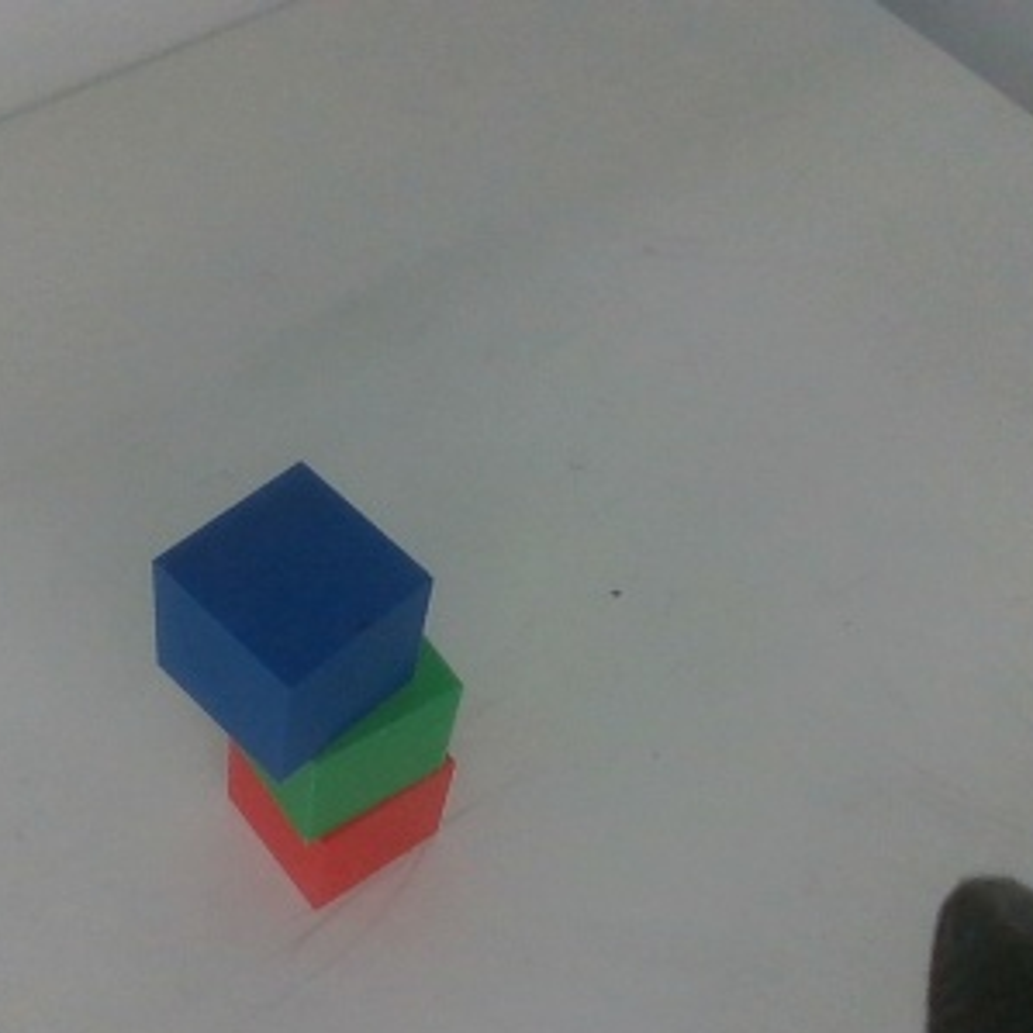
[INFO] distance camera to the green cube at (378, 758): 44.5 cm
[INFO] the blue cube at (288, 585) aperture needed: 7.0 cm
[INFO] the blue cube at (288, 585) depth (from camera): 40.2 cm
